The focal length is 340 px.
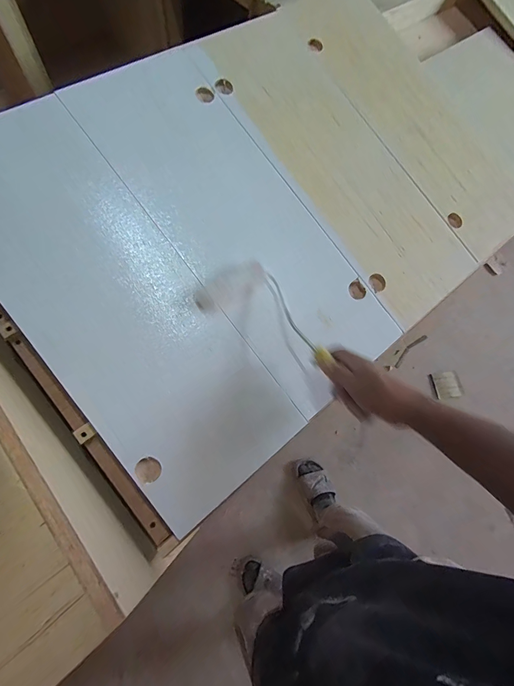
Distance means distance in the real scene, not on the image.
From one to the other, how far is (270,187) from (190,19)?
164.6 cm

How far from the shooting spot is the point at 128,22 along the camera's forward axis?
1.52m

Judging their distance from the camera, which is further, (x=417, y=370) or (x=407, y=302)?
(x=417, y=370)

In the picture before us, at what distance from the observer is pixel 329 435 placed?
1.37 m

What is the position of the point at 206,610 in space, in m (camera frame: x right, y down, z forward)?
(-0.167, 0.892, 1.125)

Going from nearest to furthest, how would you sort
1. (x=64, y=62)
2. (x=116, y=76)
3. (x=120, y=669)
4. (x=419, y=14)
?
(x=116, y=76), (x=419, y=14), (x=120, y=669), (x=64, y=62)

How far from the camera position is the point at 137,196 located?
542 millimetres

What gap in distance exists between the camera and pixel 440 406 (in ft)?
1.28

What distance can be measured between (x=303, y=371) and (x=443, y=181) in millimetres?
527

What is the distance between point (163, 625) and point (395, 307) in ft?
4.06

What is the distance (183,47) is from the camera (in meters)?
0.62

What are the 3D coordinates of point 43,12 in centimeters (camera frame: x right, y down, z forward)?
(-85.0, -131.7, 134.4)

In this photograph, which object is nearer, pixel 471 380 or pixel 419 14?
pixel 419 14

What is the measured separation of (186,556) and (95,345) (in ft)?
3.26

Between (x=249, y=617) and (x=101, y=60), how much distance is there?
2183 millimetres

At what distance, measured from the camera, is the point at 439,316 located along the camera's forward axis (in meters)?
1.67

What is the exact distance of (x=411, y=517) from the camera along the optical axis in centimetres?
124.5

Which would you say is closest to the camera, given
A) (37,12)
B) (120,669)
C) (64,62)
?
(120,669)

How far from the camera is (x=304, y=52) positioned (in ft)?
2.25

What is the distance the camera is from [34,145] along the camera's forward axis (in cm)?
52.8

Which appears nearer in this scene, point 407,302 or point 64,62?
point 407,302

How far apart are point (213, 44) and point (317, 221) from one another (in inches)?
14.88

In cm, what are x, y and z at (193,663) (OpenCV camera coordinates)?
(-20.4, 103.4, 108.8)
